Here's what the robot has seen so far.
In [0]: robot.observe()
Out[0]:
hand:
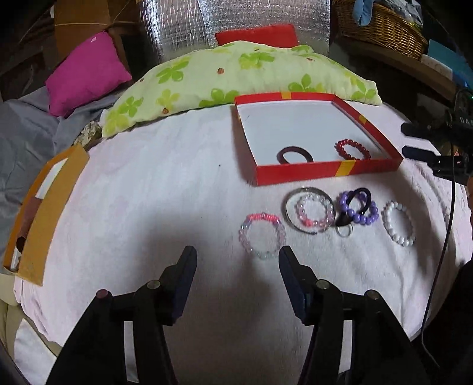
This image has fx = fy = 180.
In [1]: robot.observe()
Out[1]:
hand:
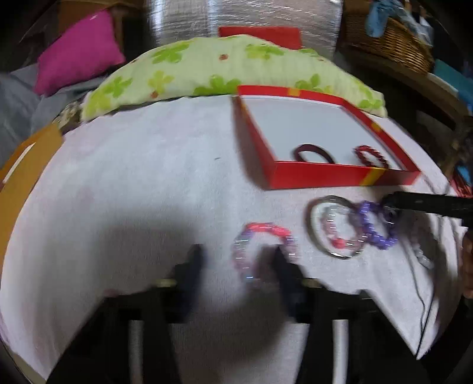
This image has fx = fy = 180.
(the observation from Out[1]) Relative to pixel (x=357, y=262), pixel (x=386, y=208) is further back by 1 in.
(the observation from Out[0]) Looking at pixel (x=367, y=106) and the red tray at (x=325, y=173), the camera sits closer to the red tray at (x=325, y=173).
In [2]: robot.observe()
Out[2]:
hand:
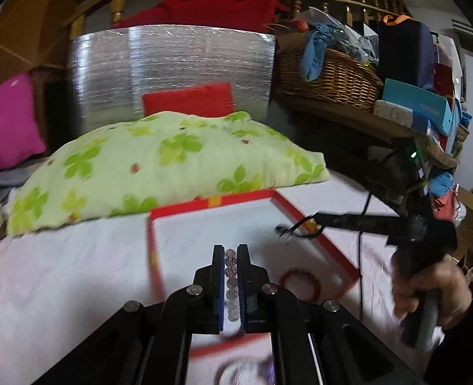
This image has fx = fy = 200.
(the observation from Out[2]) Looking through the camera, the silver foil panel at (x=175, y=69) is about 30 in away.
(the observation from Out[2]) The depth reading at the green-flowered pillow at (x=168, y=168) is 15 in.
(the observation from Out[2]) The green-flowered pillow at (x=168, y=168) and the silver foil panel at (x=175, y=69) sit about 26 in from each other.
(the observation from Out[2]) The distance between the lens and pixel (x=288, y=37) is 26 in.
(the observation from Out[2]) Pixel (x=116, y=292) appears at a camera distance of 9 in.
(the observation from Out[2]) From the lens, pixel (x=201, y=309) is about 3 in away.
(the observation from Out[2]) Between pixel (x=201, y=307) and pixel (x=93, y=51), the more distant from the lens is pixel (x=93, y=51).
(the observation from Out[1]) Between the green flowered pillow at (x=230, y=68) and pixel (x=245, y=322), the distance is 17 in.
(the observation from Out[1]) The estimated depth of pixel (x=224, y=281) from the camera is 5 in.
